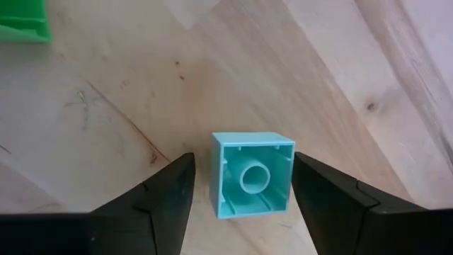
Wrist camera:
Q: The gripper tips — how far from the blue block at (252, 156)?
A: ~0.7 centimetres
